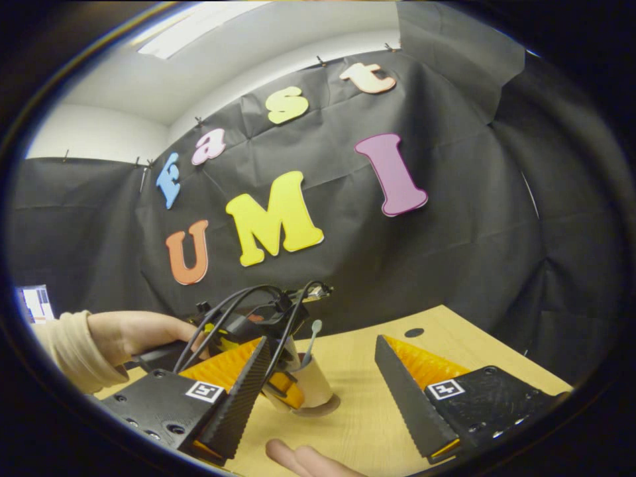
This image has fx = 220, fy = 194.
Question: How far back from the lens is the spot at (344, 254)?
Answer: about 0.651 m

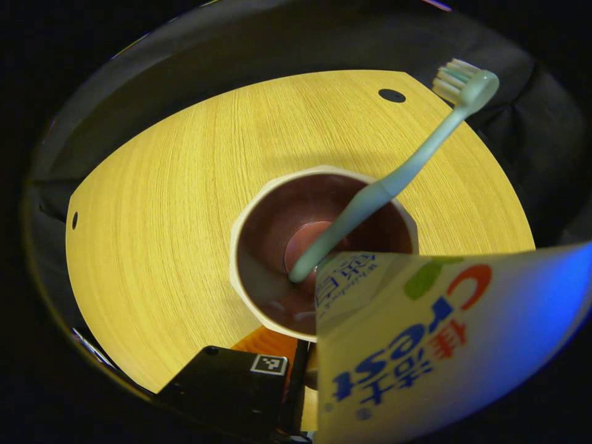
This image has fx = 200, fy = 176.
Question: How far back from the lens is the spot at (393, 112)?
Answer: about 0.214 m

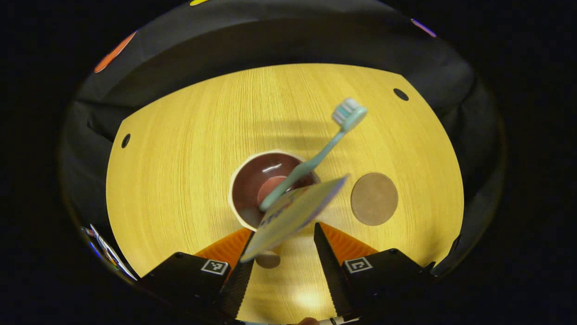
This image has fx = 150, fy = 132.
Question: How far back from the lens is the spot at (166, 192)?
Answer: about 0.198 m

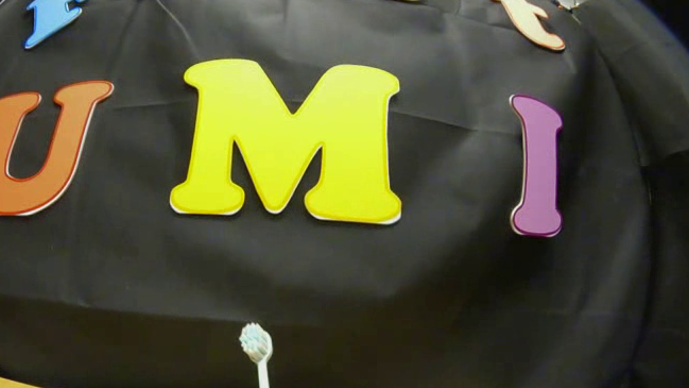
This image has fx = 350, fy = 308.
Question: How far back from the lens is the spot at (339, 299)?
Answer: about 0.458 m

